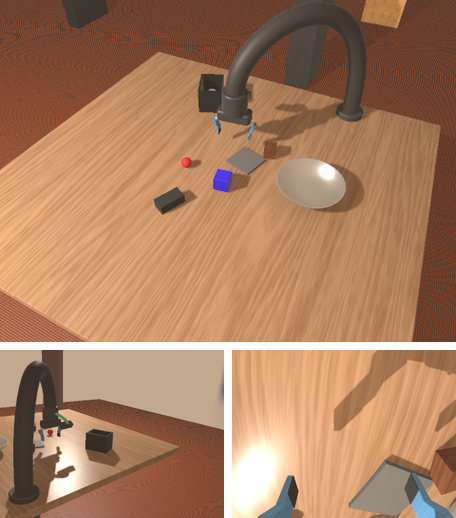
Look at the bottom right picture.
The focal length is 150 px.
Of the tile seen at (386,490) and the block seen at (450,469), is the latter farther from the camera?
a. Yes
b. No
b. No

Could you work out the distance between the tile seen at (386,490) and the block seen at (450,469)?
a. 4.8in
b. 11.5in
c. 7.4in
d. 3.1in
d. 3.1in

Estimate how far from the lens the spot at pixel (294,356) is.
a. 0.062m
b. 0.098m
b. 0.098m

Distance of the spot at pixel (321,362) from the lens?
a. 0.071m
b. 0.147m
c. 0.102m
c. 0.102m

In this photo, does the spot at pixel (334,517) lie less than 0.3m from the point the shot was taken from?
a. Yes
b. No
a. Yes

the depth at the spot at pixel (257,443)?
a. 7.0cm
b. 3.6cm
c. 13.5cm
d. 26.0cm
c. 13.5cm

